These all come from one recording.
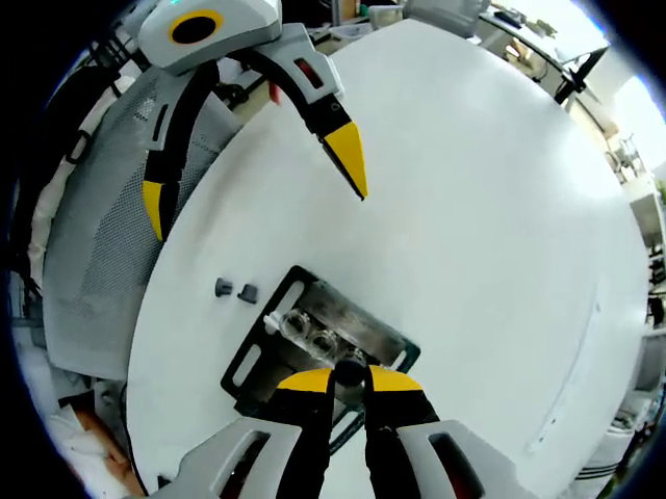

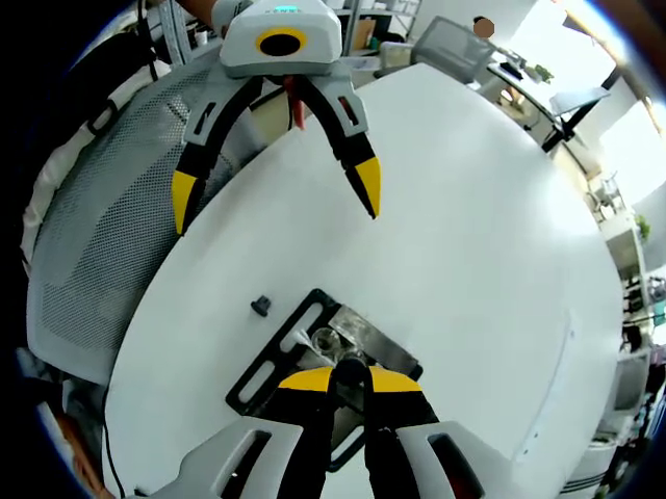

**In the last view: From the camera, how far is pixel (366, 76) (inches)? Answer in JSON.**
{"estimate_in": 52.6}

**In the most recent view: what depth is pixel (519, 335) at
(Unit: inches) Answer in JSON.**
{"estimate_in": 8.8}

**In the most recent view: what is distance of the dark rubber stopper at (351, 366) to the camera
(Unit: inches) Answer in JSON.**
{"estimate_in": 4.7}

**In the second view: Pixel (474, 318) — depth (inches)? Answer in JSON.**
{"estimate_in": 8.8}

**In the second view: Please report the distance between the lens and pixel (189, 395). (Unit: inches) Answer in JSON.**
{"estimate_in": 6.4}

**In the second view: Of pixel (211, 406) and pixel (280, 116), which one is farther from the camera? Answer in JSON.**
{"estimate": "pixel (280, 116)"}

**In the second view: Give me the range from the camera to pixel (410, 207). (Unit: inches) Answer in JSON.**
{"estimate_in": 9.9}

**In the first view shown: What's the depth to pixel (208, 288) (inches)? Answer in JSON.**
{"estimate_in": 7.7}

